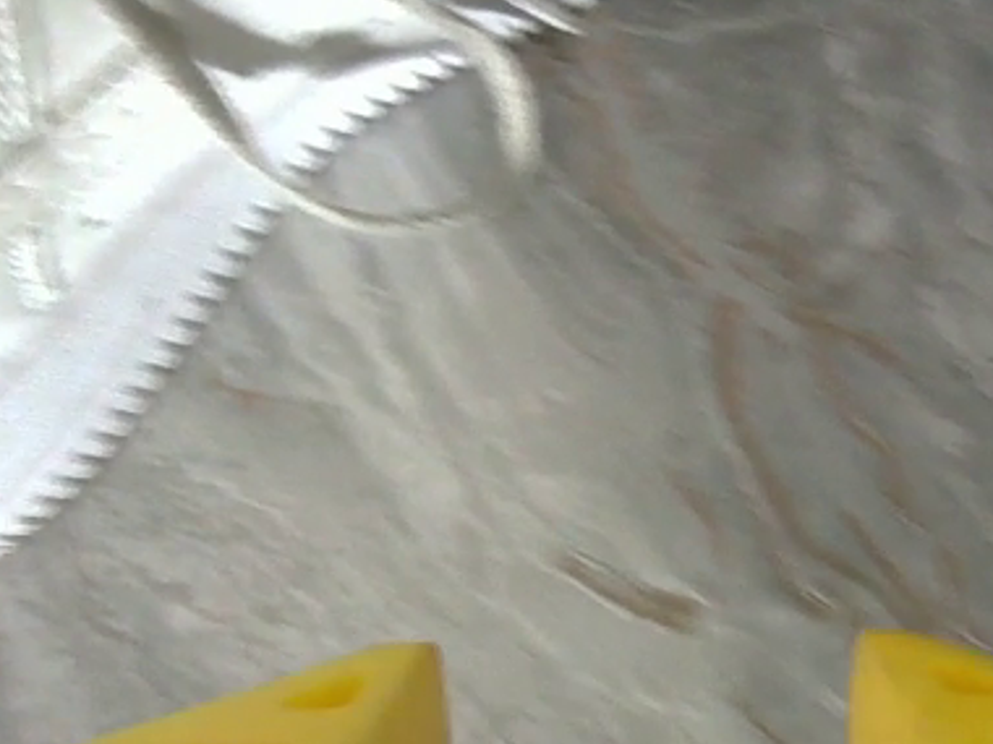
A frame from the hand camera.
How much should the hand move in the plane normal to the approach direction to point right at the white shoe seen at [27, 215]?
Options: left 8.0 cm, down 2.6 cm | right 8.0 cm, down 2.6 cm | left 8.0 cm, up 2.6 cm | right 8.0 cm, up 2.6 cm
left 8.0 cm, up 2.6 cm
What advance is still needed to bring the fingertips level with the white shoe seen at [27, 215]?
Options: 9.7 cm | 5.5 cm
5.5 cm
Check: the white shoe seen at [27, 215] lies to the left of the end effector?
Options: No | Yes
Yes
